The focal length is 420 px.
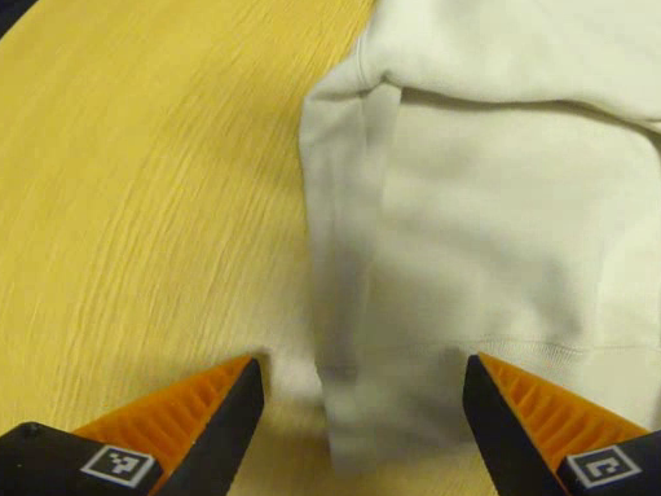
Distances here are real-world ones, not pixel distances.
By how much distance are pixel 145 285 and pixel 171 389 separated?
0.074 meters

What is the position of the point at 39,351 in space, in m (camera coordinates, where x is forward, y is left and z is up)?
(0.171, 0.153, -0.067)

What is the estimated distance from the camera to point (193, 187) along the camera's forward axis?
191 millimetres

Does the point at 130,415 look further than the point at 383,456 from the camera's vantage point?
No

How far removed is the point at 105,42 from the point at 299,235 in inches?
7.95

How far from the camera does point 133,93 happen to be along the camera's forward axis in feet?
0.669

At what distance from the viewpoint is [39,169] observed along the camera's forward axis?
194 mm

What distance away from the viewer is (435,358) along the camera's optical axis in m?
0.171

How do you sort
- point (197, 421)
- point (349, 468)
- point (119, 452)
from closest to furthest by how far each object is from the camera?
point (119, 452) → point (197, 421) → point (349, 468)

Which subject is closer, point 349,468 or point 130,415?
point 130,415

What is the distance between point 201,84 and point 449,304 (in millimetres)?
182

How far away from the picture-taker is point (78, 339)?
174 millimetres

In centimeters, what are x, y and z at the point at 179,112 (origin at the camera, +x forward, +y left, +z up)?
(20.1, 8.3, 7.9)

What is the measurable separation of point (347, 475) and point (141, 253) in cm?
14.9

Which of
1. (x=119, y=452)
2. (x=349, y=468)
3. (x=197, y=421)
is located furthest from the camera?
(x=349, y=468)

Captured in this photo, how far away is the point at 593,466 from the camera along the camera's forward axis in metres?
0.064

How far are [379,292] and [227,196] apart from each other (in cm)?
8.6

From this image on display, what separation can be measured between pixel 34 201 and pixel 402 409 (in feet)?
0.738

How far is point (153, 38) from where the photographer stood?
0.701 feet

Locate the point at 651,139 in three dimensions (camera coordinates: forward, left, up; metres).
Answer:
(0.192, -0.199, 0.071)

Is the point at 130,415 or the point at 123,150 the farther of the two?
the point at 123,150

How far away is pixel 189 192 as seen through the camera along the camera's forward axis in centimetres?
19.1

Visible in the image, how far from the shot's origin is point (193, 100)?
7.95 inches
